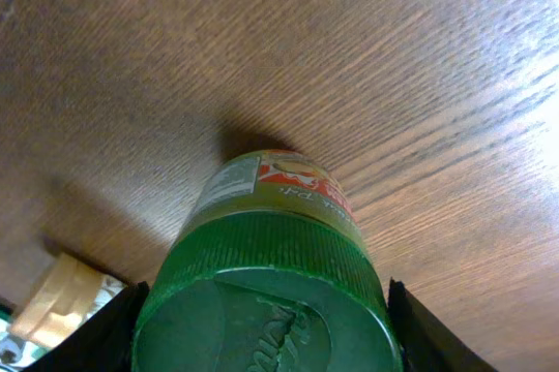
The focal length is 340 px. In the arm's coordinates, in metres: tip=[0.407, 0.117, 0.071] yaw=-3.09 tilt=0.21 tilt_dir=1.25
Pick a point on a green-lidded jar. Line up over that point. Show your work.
Green-lidded jar: at (265, 304)
Going straight down, the gripper lands at: (258, 307)
Error right in the image ≈ 0.002 m
Error up in the image ≈ 0.013 m
Image right, in the arm's axes = (cos(yaw), sin(yaw)) = (cos(-3.09), sin(-3.09)) = (-0.999, -0.052)
Image up, in the arm's axes = (-sin(yaw), cos(yaw)) = (0.052, -0.999)
Move = error right * image right + error up * image up = 0.002 * (-0.999, -0.052) + 0.013 * (0.052, -0.999) = (-0.001, -0.013) m
Goal = tip + move = (0.407, 0.117) + (-0.001, -0.013) = (0.406, 0.104) m
Length of the move = sqrt((-0.001)^2 + (-0.013)^2) = 0.013 m
Lined up to begin with (within 0.02 m)? 0.013 < 0.02, so yes
